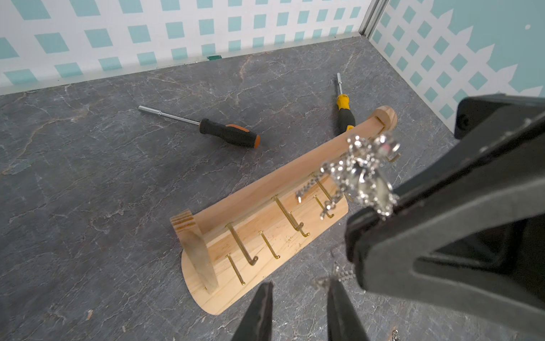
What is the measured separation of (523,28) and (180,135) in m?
0.675

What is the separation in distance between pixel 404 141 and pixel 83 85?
60.4 cm

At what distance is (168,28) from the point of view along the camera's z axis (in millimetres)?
469

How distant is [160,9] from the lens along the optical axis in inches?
17.18

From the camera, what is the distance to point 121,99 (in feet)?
1.388

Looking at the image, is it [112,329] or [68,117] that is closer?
[112,329]

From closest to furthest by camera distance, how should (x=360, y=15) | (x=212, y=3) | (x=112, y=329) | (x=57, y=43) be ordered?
(x=112, y=329), (x=57, y=43), (x=212, y=3), (x=360, y=15)

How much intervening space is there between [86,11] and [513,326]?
553 mm

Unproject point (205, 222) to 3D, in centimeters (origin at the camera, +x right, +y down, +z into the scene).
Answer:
(-4.3, 3.2, 16.4)

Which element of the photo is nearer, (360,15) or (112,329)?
(112,329)

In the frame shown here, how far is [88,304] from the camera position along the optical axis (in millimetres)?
291

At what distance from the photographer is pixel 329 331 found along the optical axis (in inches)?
3.59

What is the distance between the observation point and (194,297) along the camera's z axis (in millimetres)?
296

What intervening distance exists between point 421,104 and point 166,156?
0.586 m

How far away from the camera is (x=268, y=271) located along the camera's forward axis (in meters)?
0.323

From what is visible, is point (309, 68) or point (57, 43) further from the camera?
point (309, 68)

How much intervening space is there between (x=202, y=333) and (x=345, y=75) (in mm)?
548

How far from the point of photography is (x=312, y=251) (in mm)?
353

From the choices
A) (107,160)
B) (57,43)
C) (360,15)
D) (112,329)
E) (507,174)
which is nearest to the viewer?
(507,174)

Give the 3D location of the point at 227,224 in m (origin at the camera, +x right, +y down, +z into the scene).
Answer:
(-0.029, 0.034, 0.168)

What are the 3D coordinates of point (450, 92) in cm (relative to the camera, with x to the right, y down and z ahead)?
(46.1, -19.0, 56.9)

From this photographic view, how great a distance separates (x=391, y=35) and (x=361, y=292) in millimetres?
668

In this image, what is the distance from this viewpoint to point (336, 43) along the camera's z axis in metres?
0.630
